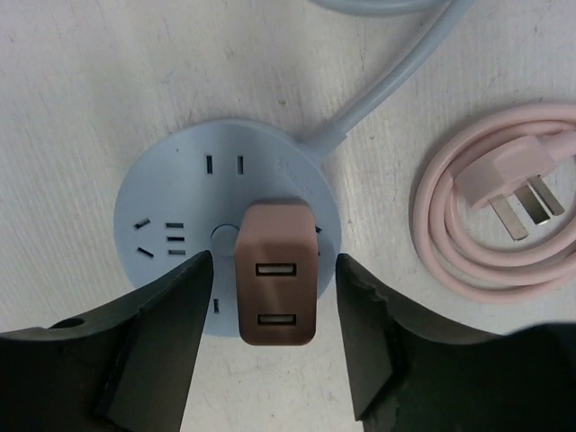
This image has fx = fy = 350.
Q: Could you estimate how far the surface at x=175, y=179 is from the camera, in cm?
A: 14.6 cm
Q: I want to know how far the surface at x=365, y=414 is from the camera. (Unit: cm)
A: 9.1 cm
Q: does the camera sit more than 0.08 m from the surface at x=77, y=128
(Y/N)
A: Y
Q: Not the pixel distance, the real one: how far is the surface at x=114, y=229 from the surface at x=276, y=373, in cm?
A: 12.6 cm
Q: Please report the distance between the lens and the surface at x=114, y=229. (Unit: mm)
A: 153 mm
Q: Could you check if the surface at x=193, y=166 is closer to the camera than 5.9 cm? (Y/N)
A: N
